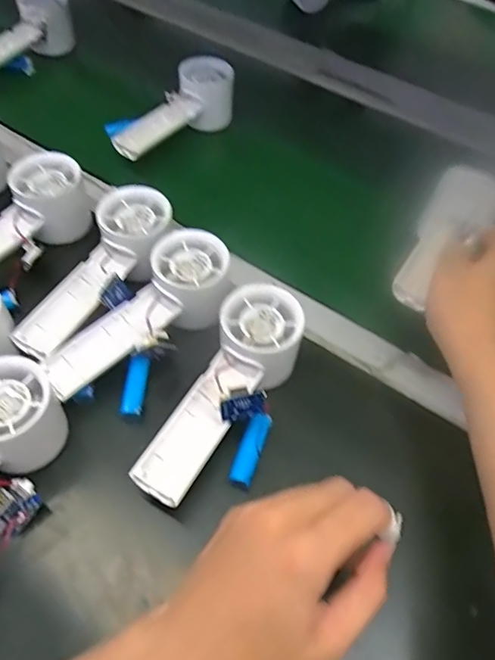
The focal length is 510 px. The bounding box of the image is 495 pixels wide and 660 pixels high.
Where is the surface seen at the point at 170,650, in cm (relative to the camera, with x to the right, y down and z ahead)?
(-3.4, 14.3, 22.8)

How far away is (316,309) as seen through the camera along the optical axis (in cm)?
41.1

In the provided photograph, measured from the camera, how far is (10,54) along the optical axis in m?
0.612

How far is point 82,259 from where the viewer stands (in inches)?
15.89

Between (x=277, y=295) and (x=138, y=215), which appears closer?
(x=277, y=295)

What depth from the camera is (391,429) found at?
1.295 ft

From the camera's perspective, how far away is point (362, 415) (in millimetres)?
403

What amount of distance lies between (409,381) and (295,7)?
683 mm

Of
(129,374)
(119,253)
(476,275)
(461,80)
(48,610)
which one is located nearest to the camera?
(48,610)

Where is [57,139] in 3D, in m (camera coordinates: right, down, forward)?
(-0.262, -0.262, 0.708)

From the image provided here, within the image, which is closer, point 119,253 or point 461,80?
point 119,253

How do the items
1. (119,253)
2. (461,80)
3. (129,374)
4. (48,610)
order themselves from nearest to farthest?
(48,610), (129,374), (119,253), (461,80)

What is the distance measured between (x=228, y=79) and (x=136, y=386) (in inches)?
14.87

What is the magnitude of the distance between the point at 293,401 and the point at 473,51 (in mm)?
846

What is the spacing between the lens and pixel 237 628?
22.0 centimetres

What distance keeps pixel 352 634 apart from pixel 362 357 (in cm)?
21.0

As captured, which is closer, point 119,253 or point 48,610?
point 48,610

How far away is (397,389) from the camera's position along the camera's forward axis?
394 millimetres

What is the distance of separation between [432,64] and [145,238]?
0.837 m

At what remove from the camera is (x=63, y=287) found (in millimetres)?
392

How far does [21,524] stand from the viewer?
310 millimetres

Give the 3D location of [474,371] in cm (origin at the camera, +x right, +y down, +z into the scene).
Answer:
(13.6, 2.5, 30.8)

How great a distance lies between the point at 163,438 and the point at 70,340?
10.0 centimetres
